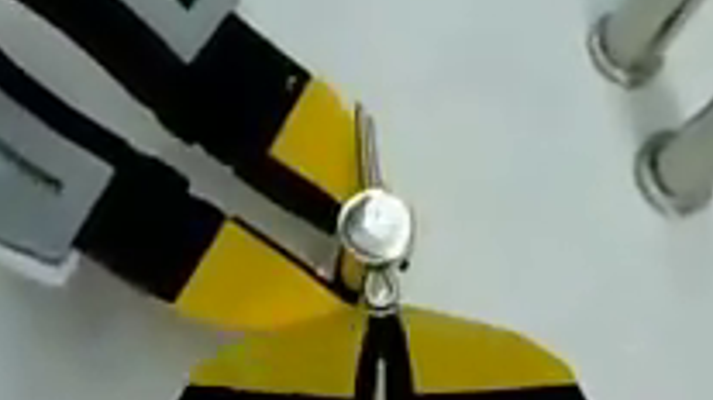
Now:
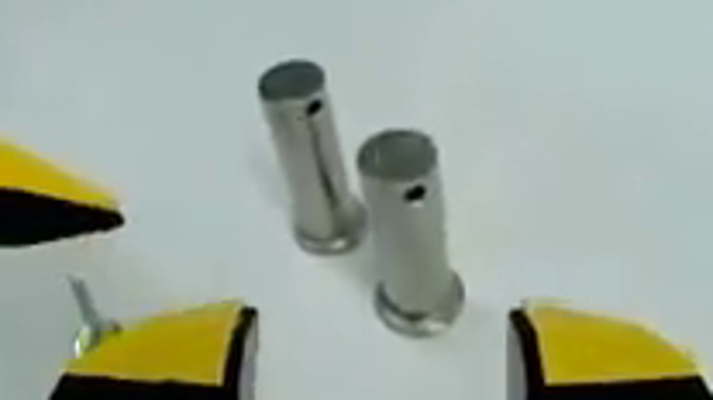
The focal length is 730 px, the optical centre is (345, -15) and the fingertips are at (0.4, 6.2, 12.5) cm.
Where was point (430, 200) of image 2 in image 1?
out of view
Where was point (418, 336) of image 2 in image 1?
[660, 211]
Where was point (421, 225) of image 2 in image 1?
out of view
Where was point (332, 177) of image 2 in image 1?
[675, 21]
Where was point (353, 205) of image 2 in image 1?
[662, 50]
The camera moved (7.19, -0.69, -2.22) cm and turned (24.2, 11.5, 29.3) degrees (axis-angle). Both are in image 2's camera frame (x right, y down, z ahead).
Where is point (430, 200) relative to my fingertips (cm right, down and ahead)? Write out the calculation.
In image 1: out of view, so can't triangulate
Depth by eye ≈ 16.8 cm
Right of the camera ≈ 2.0 cm
Down from the camera ≈ 5.1 cm
Offset = (right, down, depth) - fingertips = (2.0, 5.1, 16.8) - (0.4, 6.2, 12.5) = (1.6, -1.1, 4.3) cm
Between the fingers? no
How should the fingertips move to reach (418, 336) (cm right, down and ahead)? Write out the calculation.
In image 1: (660, 211)
Lens distortion: too large to triangulate
Depth by eye ≈ 19.2 cm
Right of the camera ≈ 2.1 cm
Down from the camera ≈ 10.1 cm
Offset = (right, down, depth) - fingertips = (2.1, 10.1, 19.2) - (0.4, 6.2, 12.5) = (1.7, 3.9, 6.7) cm
Between the fingers? no
